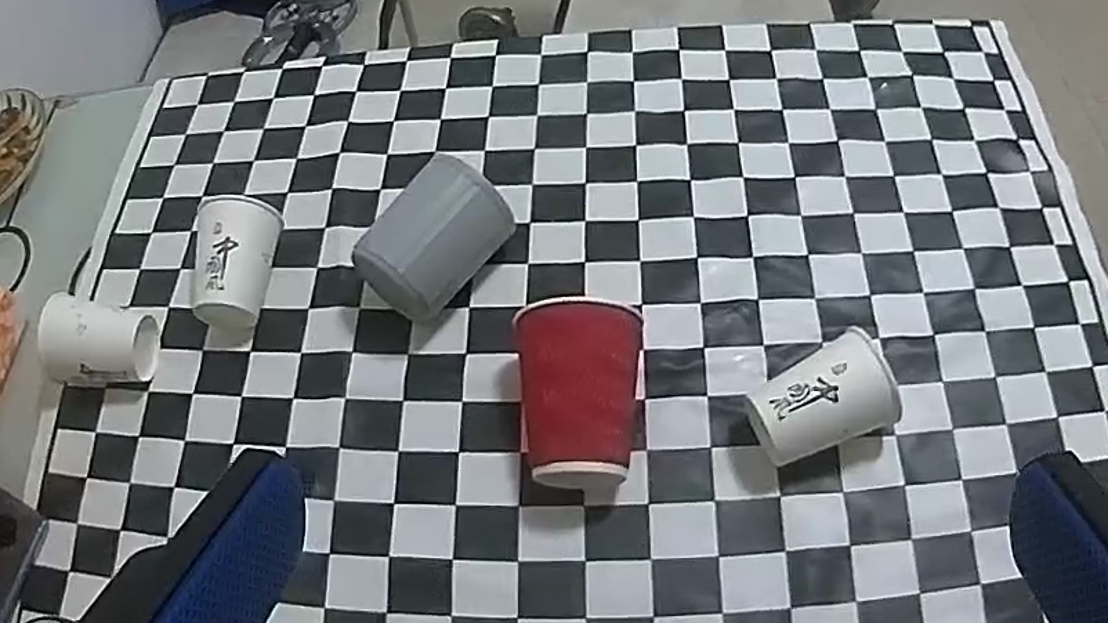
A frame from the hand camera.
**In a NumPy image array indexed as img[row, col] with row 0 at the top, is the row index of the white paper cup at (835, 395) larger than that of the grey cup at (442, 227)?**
yes

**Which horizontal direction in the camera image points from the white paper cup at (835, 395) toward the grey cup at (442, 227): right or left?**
left

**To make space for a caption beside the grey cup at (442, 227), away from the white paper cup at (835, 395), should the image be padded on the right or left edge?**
left

